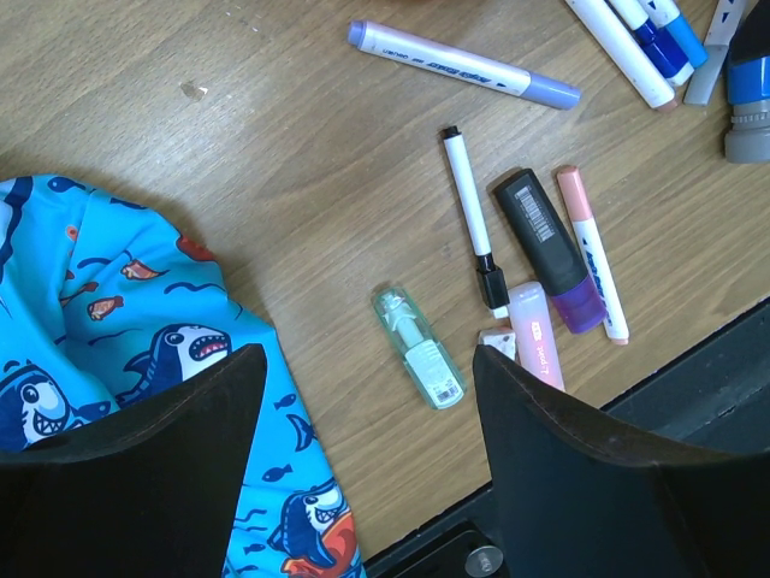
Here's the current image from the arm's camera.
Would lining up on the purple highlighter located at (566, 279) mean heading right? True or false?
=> True
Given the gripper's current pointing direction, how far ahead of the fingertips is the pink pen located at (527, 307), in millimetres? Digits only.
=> 91
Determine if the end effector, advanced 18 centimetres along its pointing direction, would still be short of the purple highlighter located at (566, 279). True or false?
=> False
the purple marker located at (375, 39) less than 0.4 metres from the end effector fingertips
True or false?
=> True
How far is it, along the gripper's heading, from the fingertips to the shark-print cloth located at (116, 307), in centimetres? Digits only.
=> 4.9
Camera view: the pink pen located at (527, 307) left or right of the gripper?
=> right
